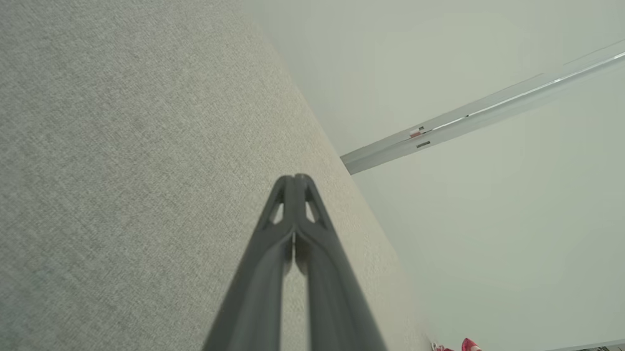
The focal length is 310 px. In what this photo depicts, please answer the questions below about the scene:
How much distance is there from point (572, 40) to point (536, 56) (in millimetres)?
68

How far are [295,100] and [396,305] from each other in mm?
342

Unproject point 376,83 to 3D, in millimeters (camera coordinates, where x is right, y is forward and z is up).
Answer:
(154, 746, 223)

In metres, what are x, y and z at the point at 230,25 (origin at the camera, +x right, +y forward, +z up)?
(-0.090, 0.325, 0.167)

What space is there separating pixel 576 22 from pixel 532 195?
419 millimetres

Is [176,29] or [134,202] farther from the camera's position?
[176,29]

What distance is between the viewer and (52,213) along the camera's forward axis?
0.426 ft

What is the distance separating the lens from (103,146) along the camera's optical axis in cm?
15.8

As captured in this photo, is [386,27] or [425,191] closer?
[386,27]

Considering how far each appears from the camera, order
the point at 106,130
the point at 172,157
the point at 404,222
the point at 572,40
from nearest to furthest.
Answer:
the point at 106,130 → the point at 172,157 → the point at 572,40 → the point at 404,222

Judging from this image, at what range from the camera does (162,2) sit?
0.24 metres

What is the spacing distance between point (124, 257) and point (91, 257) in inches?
0.63

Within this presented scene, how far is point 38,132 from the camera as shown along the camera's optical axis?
0.13m

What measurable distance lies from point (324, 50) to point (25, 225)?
69.7 cm

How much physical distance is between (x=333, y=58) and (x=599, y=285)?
1.02 meters

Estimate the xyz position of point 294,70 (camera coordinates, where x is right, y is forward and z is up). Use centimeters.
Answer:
(-4.5, 75.3, 26.5)

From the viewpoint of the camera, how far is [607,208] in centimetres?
80.9

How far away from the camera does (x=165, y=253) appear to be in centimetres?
17.3

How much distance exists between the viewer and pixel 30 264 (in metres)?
0.12

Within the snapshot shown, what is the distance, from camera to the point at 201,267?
19.1 cm

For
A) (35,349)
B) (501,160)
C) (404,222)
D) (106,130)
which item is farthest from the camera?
(404,222)

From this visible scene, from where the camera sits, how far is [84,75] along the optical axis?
15.8 cm

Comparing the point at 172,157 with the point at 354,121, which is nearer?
the point at 172,157
